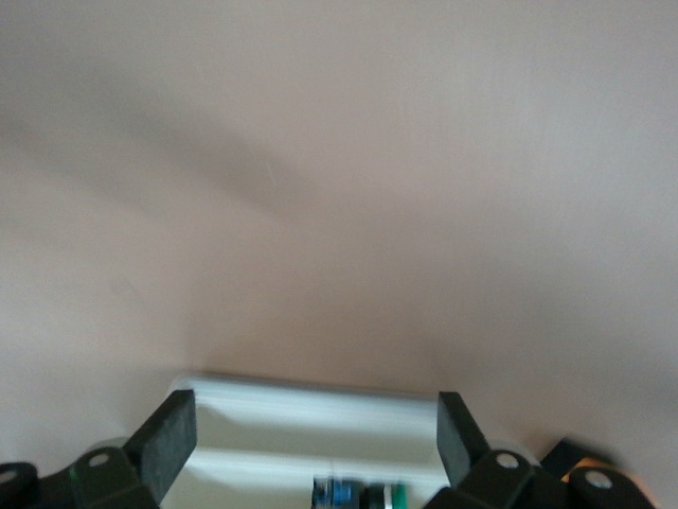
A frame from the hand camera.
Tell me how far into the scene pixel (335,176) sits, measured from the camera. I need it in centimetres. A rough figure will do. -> 32 cm
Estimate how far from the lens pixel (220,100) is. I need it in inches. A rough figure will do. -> 12 in
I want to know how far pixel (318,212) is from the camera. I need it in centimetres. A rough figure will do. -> 33 cm
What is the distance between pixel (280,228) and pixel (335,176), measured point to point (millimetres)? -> 63 mm
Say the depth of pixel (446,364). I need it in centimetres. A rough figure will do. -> 40 cm
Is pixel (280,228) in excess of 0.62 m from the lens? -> no
